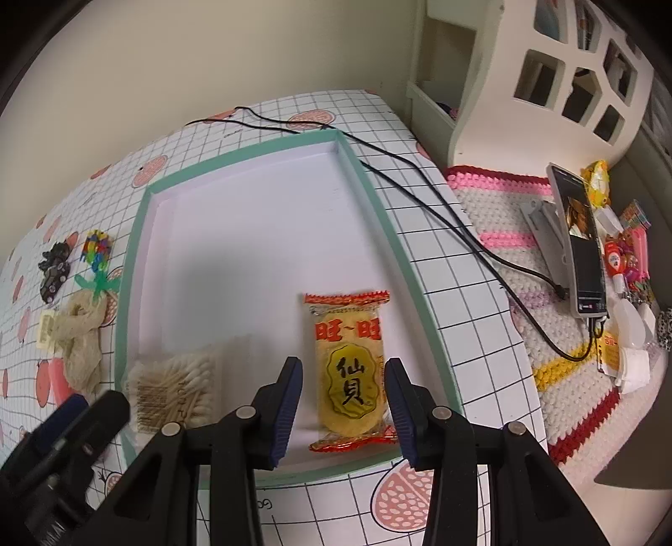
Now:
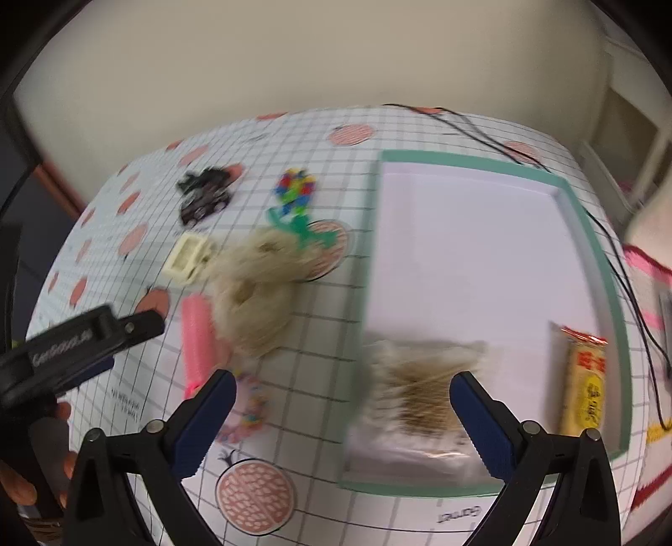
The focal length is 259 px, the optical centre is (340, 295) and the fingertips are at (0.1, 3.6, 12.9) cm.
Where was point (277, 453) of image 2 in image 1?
[119, 464]
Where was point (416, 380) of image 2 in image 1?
[146, 389]
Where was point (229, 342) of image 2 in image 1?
[72, 389]
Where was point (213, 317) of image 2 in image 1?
[64, 373]
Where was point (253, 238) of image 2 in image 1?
[69, 305]
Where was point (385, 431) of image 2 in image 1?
[135, 432]
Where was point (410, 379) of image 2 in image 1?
[143, 388]
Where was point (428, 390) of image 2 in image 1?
[154, 396]
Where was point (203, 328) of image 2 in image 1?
[61, 383]
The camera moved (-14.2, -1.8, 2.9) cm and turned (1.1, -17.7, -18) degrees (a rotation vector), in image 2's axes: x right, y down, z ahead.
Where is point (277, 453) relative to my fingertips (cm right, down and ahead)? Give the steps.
In image 1: (119, 464)
Lens distortion: too large to triangulate
Depth by eye ≈ 15.5 cm
Right of the camera ≈ -4.4 cm
Down from the camera ≈ 11.2 cm
Offset = (right, down, depth) - fingertips = (-4.4, 11.2, 15.5) - (0.1, 3.6, 12.9) = (-4.5, 7.6, 2.6) cm
Is that point where the fingertips would close? no
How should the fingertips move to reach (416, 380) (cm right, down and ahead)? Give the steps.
In image 1: (146, 389)
Lens distortion: too large to triangulate
Depth by eye ≈ 13.6 cm
Right of the camera ≈ 4.3 cm
Down from the camera ≈ 4.8 cm
Offset = (right, down, depth) - fingertips = (4.3, 4.8, 13.6) - (0.1, 3.6, 12.9) = (4.2, 1.2, 0.7) cm
Is that point where the fingertips would close? maybe
